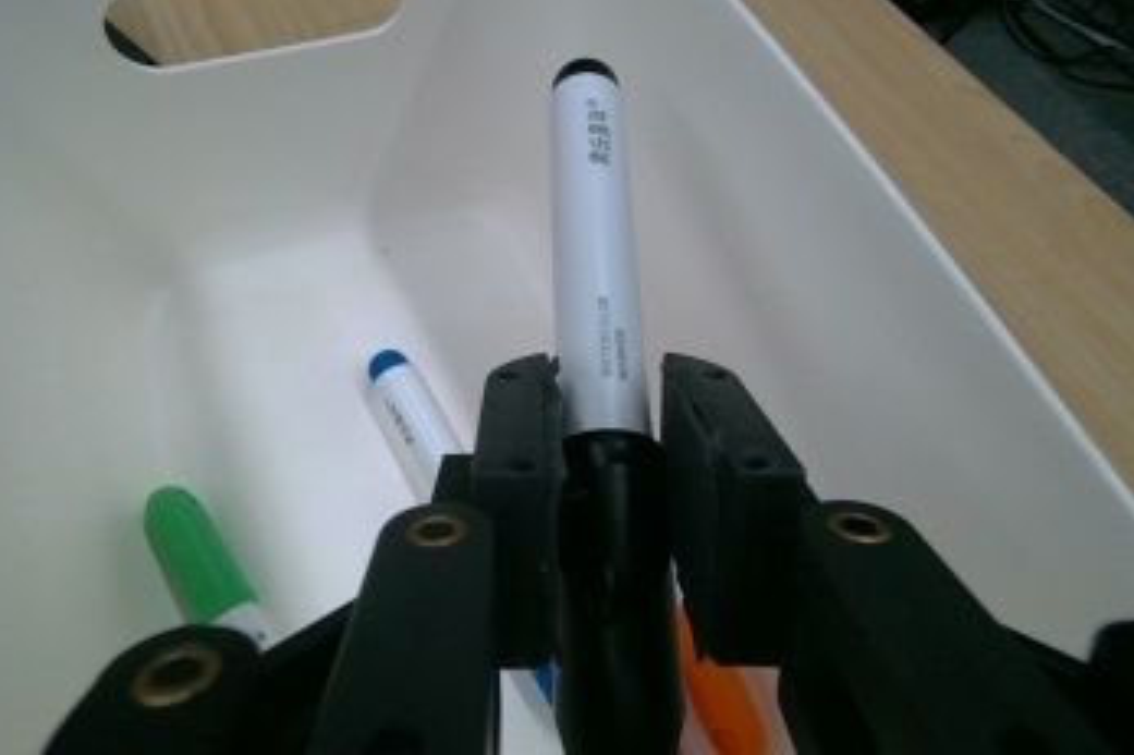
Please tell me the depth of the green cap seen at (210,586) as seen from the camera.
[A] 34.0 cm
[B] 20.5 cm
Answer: [B] 20.5 cm
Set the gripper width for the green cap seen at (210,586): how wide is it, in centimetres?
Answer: 1.9 cm
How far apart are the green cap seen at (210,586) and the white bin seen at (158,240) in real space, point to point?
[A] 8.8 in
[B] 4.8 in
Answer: [B] 4.8 in
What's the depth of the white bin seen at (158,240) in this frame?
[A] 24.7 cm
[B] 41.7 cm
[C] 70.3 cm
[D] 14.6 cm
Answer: [A] 24.7 cm
